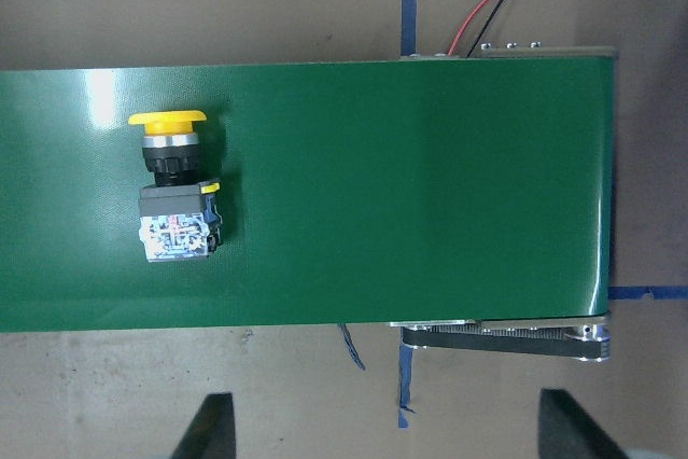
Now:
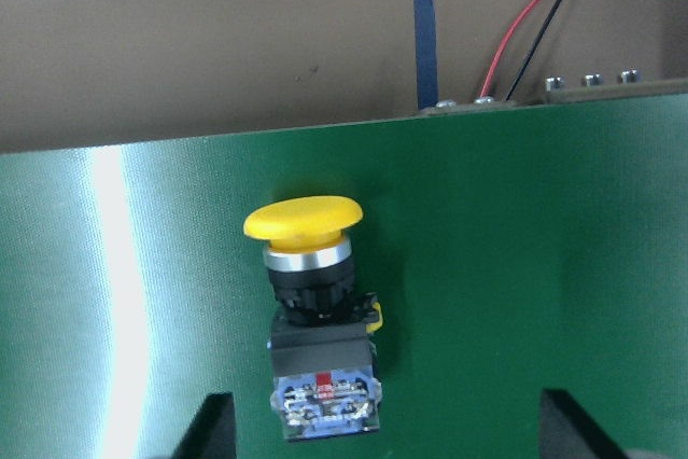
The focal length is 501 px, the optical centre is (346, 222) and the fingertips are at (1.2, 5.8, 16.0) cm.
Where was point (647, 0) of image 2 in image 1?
[566, 4]
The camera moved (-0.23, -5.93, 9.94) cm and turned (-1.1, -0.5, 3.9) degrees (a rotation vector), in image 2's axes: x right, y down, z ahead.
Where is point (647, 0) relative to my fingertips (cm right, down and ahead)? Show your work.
Match in image 1: (566, 4)
Lens distortion: small
With the camera's turn undone = (566, 4) rotated by (1.1, 0.5, -3.9) degrees = (557, -23)
Shift in x = 557 - 647 = -90 px
Pixels from centre = 557 - 346 = 211 px
Depth = (focal length × move right - pixels from centre × move ahead) / shift = (501 × (-0.23) - 211 × 9.94) / (-90) = (-115.23 - 2097.34) / (-90) = -2212.57 / (-90) = 24.6 cm
Right of the camera = (x - centre x) × depth / focal length = (647 - 346) × 24.6 / 501 = 14.8 cm
Down from the camera = (y - centre y) × depth / focal length = (0 - 222) × 24.6 / 501 = -10.9 cm
Offset = (right, down, depth) - fingertips = (14.8, -10.9, 24.6) - (1.2, 5.8, 16.0) = (13.6, -16.7, 8.6) cm
Between the fingers? no
